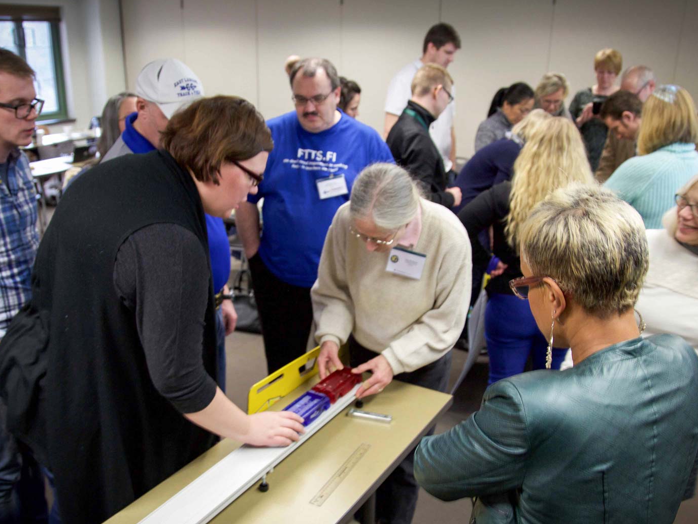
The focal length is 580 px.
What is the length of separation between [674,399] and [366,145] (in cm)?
164

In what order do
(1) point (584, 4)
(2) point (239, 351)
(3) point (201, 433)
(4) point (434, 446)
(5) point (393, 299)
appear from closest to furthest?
1. (4) point (434, 446)
2. (3) point (201, 433)
3. (5) point (393, 299)
4. (2) point (239, 351)
5. (1) point (584, 4)

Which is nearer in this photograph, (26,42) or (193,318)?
(193,318)

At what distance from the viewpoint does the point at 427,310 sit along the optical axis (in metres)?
1.76

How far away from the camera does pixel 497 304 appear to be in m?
2.28

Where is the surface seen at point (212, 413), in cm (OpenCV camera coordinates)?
(-29, 32, 123)

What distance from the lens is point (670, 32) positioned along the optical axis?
5.76m

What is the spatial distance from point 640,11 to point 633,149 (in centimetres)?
319

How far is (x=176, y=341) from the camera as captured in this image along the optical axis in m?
1.11

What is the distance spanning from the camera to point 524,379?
88 centimetres

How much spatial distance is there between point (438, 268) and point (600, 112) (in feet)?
7.73

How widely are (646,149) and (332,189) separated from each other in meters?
1.43

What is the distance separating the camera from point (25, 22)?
8.10m

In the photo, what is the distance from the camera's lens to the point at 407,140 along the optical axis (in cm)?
283

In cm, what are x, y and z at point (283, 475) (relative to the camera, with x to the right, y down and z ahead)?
(-16, 51, 138)

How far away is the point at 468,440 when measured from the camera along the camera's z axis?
0.92m

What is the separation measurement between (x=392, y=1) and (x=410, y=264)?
6092mm

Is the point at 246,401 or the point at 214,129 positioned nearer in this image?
the point at 214,129

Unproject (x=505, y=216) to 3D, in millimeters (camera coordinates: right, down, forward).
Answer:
(620, -181, 2312)

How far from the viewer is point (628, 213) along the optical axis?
0.99 meters

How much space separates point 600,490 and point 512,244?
144 centimetres

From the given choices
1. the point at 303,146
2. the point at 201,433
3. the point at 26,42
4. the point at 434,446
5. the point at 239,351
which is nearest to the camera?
the point at 434,446

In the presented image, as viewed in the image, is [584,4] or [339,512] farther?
[584,4]
